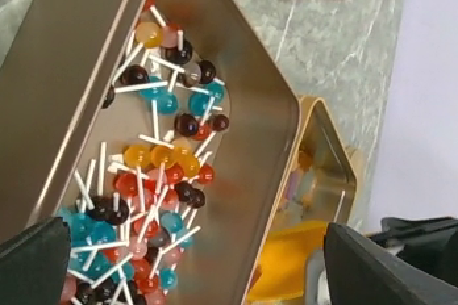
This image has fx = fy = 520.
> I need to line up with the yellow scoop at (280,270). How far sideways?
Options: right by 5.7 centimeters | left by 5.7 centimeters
right by 5.7 centimeters
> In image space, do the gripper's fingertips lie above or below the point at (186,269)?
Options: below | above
above
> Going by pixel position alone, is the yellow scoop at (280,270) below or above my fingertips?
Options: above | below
below
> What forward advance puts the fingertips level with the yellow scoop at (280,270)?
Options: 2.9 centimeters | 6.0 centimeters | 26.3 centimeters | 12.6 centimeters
12.6 centimeters
